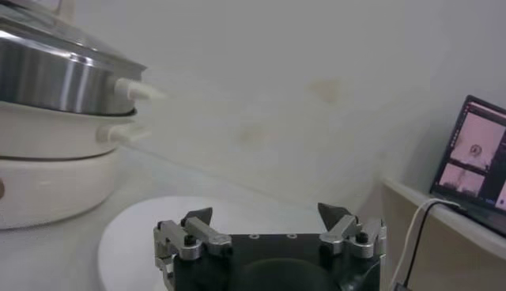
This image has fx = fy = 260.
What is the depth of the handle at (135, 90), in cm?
33.3
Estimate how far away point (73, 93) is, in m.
0.279
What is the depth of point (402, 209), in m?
0.638
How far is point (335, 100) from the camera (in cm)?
68.0
